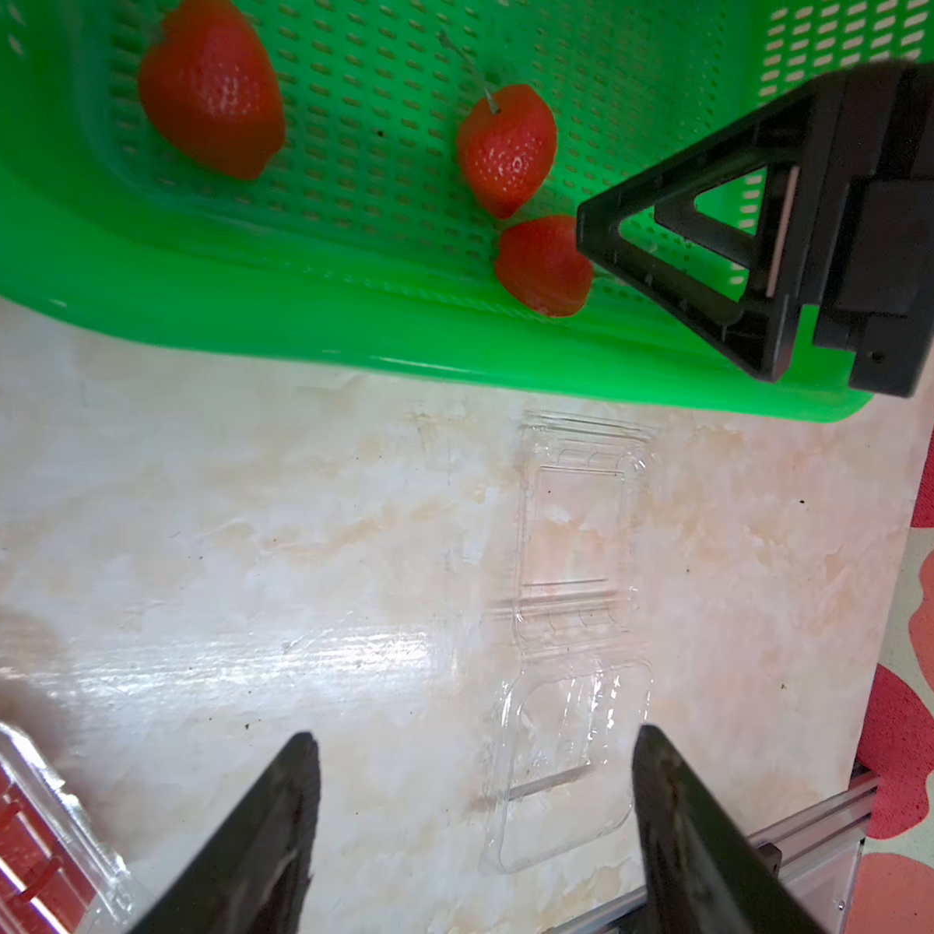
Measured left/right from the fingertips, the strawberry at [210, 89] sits 2.9 inches left.
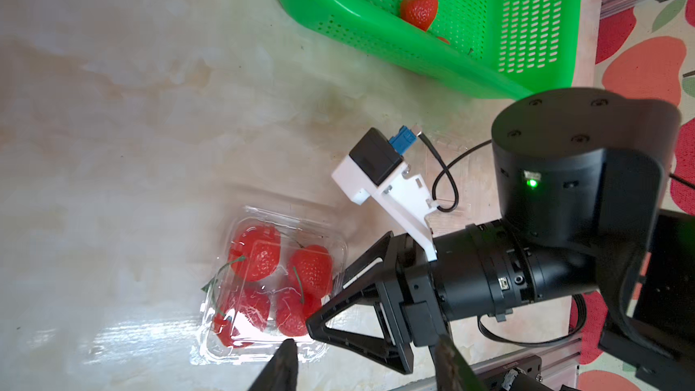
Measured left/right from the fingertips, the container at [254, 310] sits 3.2 inches left.
